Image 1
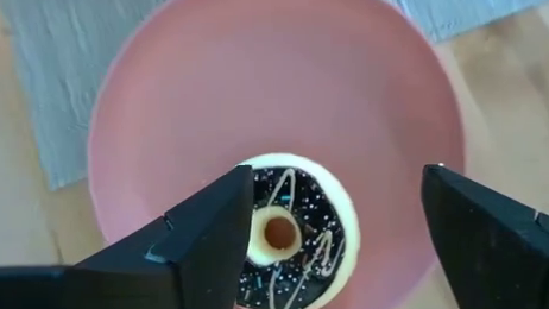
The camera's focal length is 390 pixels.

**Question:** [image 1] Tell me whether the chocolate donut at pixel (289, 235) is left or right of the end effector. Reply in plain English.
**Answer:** To reach the chocolate donut at pixel (289, 235), the hand has to go left.

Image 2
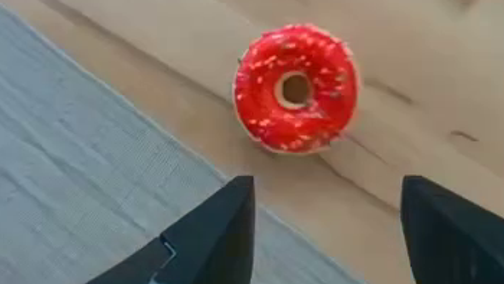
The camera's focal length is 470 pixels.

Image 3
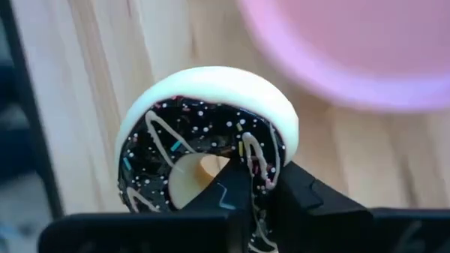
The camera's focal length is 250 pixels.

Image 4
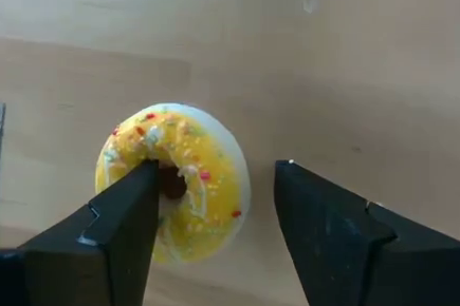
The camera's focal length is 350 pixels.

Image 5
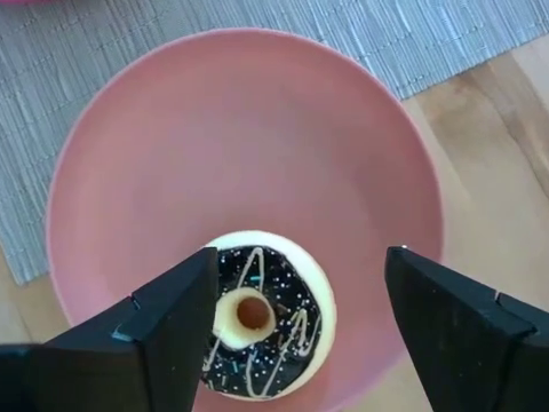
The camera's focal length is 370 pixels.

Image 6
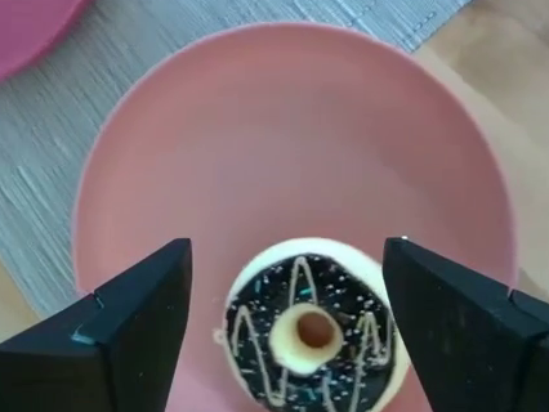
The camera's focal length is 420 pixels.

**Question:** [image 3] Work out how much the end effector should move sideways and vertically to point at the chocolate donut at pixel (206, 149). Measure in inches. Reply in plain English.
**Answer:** To center the chocolate donut at pixel (206, 149) on the tool axis, the gripper moves 0.9 in left and 0.7 in up.

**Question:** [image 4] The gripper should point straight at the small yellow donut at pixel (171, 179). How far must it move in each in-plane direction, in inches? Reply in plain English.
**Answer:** The in-plane displacement between the gripper axis and the small yellow donut at pixel (171, 179) amounts to 0.6 in left and 0.2 in up.

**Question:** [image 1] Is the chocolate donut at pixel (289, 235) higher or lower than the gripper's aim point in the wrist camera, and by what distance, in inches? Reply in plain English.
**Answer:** In the eye-in-hand camera, the up/down gap between the gripper's aim and the chocolate donut at pixel (289, 235) is 2.6 in down.

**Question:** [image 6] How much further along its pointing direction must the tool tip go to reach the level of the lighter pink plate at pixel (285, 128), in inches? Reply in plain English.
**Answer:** Moving straight along its axis, the tool tip reaches the level of the lighter pink plate at pixel (285, 128) after 4.3 in.

